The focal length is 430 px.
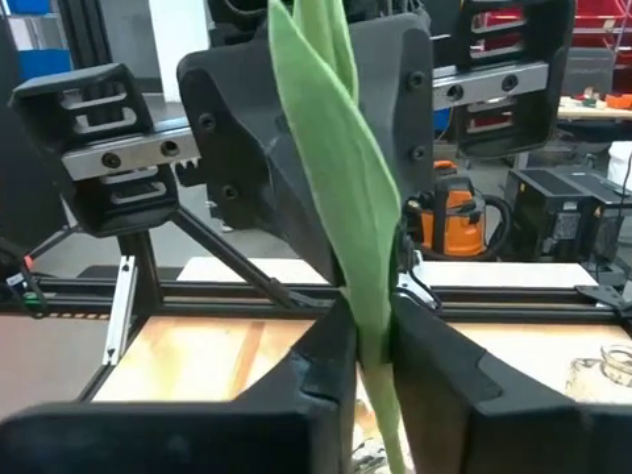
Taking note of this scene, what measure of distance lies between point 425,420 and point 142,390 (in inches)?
21.37

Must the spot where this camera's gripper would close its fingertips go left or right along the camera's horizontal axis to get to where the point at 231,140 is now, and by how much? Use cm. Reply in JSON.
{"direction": "left", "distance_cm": 4.2}

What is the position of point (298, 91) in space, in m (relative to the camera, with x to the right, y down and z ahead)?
(-0.003, -0.027, 0.079)

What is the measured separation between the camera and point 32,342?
190.0 centimetres

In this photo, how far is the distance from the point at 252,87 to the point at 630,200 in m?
2.315

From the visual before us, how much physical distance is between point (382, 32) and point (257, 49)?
3.6cm

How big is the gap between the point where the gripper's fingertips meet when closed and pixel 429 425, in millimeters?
38

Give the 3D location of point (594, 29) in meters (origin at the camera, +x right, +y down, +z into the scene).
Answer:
(2.271, -1.692, 3.336)

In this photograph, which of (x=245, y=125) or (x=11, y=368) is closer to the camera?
(x=245, y=125)

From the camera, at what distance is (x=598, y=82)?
3.055 metres

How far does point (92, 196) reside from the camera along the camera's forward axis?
160mm

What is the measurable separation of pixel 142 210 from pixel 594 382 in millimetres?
434

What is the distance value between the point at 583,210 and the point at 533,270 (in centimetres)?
148.9

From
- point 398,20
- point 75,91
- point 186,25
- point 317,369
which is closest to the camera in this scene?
point 317,369

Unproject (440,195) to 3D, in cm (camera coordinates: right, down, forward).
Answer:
(59.6, -19.8, 200.6)

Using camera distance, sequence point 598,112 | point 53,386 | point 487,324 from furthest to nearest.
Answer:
1. point 598,112
2. point 53,386
3. point 487,324

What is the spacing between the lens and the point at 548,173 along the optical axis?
227.1cm

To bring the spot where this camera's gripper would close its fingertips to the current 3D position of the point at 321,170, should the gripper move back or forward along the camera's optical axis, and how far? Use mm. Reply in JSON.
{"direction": "back", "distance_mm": 25}

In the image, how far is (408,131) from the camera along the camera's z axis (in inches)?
5.27

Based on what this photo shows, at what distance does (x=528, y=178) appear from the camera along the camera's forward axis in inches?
87.00

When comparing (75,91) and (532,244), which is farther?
(532,244)

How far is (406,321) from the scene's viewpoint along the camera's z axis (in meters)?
0.088

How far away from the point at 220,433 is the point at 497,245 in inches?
95.30

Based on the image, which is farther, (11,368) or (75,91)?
(11,368)

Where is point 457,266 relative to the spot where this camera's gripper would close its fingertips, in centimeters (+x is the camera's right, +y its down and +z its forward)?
(24.2, 3.5, 65.2)

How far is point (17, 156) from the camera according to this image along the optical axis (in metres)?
2.524

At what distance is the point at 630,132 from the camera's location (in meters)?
2.975
